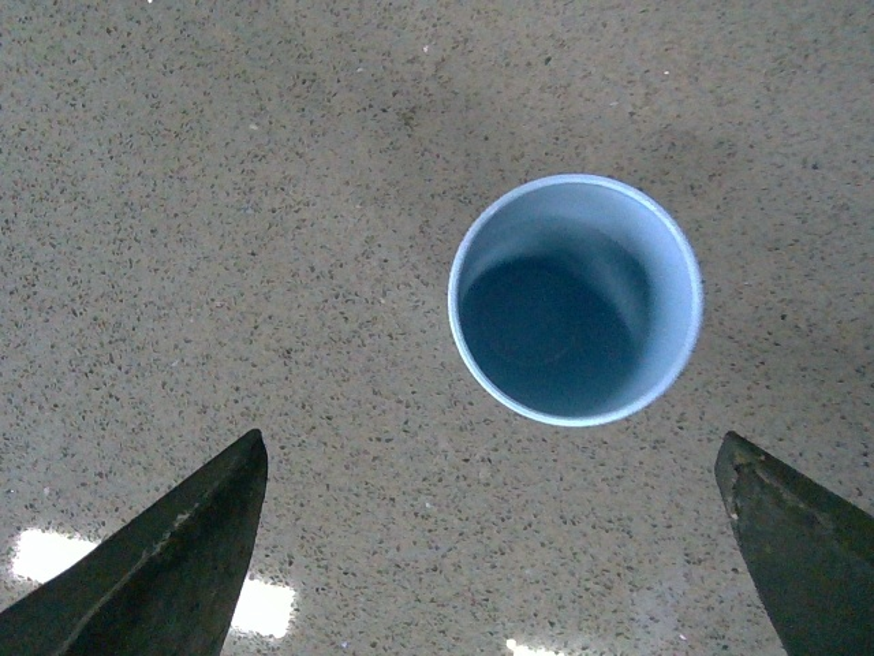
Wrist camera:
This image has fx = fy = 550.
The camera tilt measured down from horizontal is 84 degrees.
